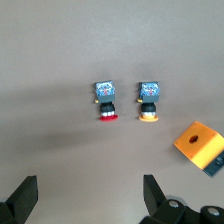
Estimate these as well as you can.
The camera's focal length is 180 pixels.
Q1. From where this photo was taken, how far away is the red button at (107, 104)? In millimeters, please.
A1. I'd estimate 351 mm.

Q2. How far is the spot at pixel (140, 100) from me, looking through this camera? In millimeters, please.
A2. Approximately 358 mm.

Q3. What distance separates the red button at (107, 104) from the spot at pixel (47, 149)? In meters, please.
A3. They're about 0.162 m apart.

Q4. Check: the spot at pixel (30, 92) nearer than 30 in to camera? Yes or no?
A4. yes

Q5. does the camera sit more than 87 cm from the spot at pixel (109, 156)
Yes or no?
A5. no

